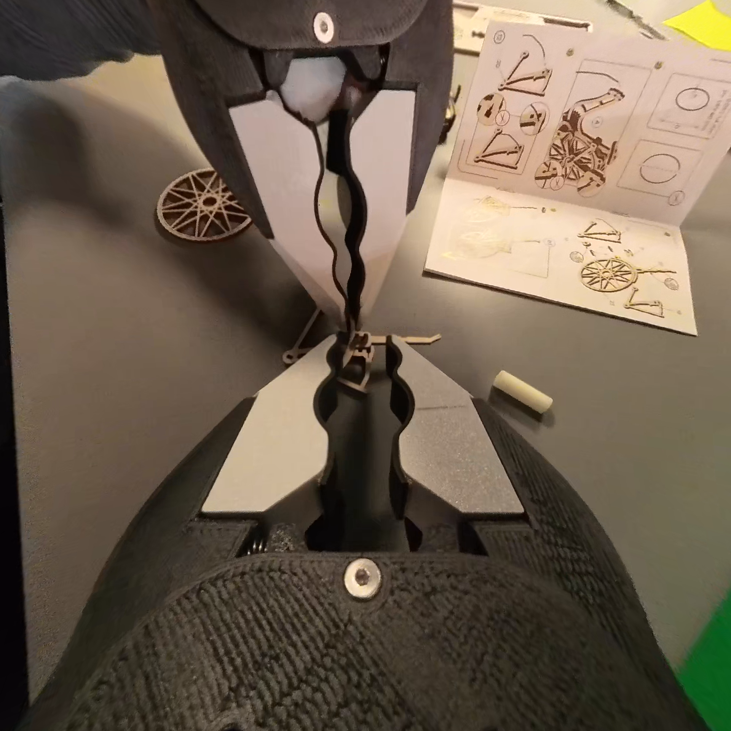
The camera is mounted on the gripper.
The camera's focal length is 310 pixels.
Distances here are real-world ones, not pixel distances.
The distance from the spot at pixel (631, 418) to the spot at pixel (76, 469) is 0.275 metres.
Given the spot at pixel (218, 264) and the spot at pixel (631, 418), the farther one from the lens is the spot at pixel (218, 264).
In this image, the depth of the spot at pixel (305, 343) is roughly 0.172 metres.
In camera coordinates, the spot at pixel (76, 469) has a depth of 0.143 metres.
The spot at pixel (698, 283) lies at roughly 0.195 metres from the camera.
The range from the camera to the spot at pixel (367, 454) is 0.150 metres.
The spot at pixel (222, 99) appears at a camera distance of 0.094 metres.
